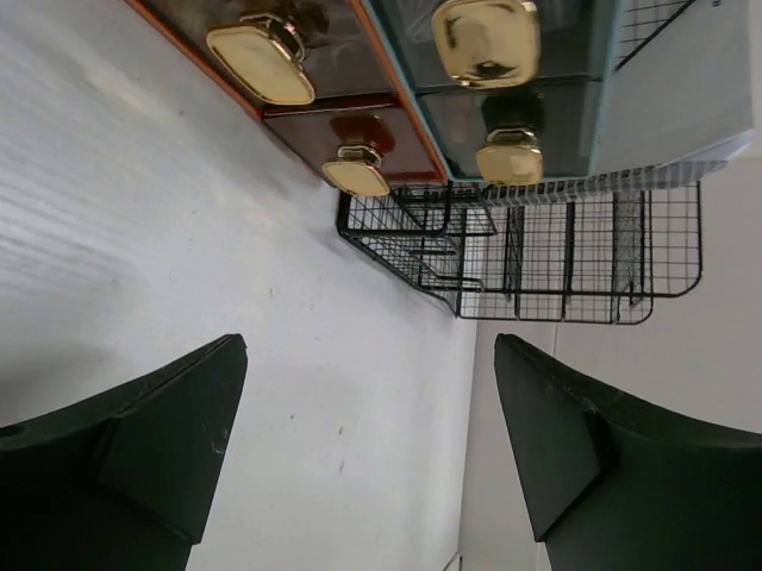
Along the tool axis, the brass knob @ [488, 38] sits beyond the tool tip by 0.059 m.
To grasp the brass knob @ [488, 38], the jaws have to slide right.
